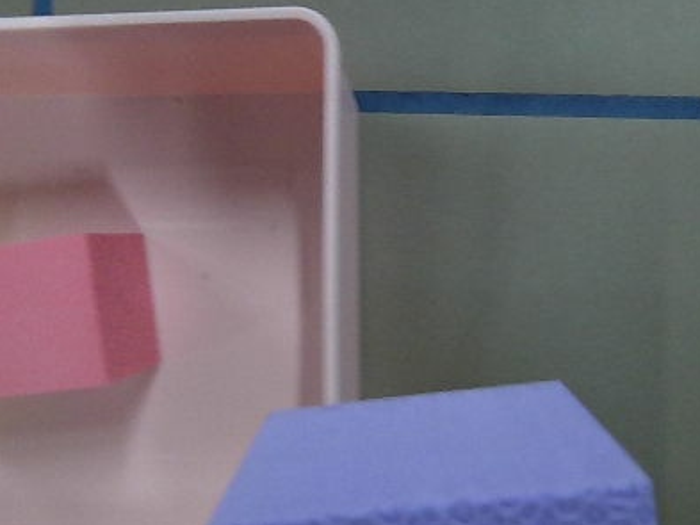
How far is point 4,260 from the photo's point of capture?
338 millimetres

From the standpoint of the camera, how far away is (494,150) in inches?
14.30

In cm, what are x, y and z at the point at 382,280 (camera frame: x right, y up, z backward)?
(1.5, -0.8, -37.3)

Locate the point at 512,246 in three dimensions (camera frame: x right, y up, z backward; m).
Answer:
(0.072, 0.007, -0.364)

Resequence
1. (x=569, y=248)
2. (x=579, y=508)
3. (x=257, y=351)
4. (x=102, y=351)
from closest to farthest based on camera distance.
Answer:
(x=579, y=508) < (x=102, y=351) < (x=569, y=248) < (x=257, y=351)

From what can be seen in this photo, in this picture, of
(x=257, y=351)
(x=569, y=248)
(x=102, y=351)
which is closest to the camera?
(x=102, y=351)

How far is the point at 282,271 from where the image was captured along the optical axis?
38.0cm

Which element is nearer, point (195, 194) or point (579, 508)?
point (579, 508)

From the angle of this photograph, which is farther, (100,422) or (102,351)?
(100,422)

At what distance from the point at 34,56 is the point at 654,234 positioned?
0.267 m

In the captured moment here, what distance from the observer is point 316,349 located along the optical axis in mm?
380

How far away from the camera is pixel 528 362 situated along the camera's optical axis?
36.5 centimetres

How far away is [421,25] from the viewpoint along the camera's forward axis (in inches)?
14.44

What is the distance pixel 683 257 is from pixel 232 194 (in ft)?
0.664

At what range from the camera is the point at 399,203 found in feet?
1.217

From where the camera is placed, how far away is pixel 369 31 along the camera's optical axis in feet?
1.216

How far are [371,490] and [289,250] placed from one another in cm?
27.0

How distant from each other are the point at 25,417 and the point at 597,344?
0.270 m

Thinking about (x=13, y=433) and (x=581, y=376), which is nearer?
(x=581, y=376)

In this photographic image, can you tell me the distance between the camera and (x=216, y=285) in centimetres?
38.5

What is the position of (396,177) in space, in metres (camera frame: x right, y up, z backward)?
(0.021, 0.039, -0.371)

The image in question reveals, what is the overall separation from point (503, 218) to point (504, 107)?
4.9cm

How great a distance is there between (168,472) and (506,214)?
0.198 metres
